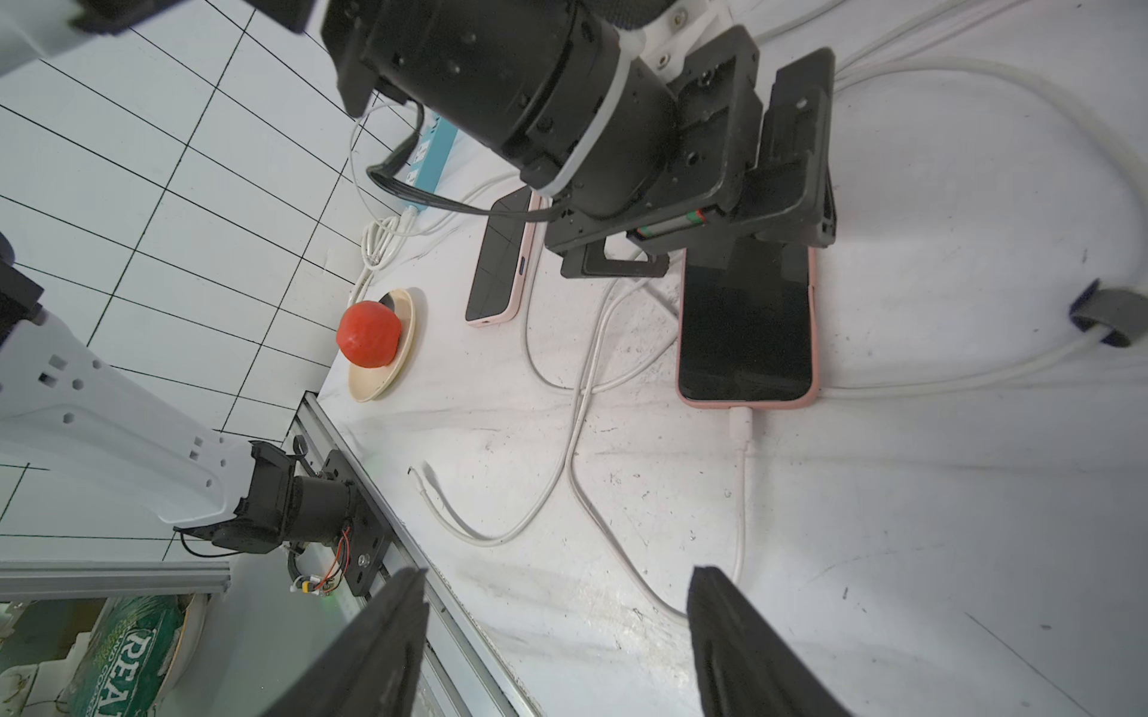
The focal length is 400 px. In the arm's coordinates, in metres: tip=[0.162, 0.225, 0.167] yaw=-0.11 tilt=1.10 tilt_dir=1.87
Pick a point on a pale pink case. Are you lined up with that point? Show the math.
Pale pink case: pixel (803, 401)
Spot straight below the gripper: (757, 592)
Error right in the image ≈ 0.042 m
Error up in the image ≈ 0.080 m
Image right, in the arm's axes = (cos(yaw), sin(yaw)) = (cos(-0.11), sin(-0.11)) = (0.994, -0.110)
Image up, in the arm's axes = (-sin(yaw), cos(yaw)) = (0.110, 0.994)
Move = error right × image right + error up × image up = 0.042 × (0.994, -0.110) + 0.080 × (0.110, 0.994) = (0.051, 0.075) m
Goal = tip + move = (0.162, 0.225) + (0.051, 0.075) = (0.213, 0.300) m
Length of the move = √(0.051² + 0.075²) = 0.091 m
Lined up (within 0.02 m)? 0.091 ≥ 0.02, so no
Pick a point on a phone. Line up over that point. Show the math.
Phone: pixel (747, 317)
Spot straight below the gripper: (757, 592)
Error right in the image ≈ 0.027 m, ignoring height (the point only appears left of the landing spot because of the viewpoint)
Error up in the image ≈ 0.133 m
Image right, in the arm's axes = (cos(yaw), sin(yaw)) = (cos(-0.11), sin(-0.11)) = (0.994, -0.110)
Image up, in the arm's axes = (-sin(yaw), cos(yaw)) = (0.110, 0.994)
Move = error right × image right + error up × image up = 0.027 × (0.994, -0.110) + 0.133 × (0.110, 0.994) = (0.041, 0.129) m
Goal = tip + move = (0.162, 0.225) + (0.041, 0.129) = (0.203, 0.354) m
Length of the move = √(0.041² + 0.129²) = 0.135 m
Lined up to begin with (within 0.02 m)? 0.135 ≥ 0.02, so no
